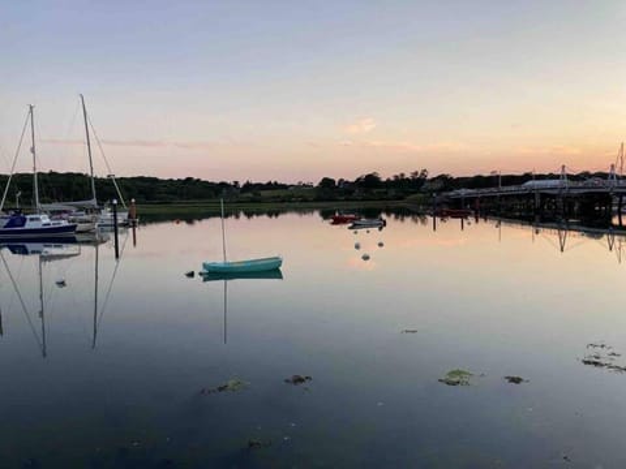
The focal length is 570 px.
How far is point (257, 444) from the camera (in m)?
9.578
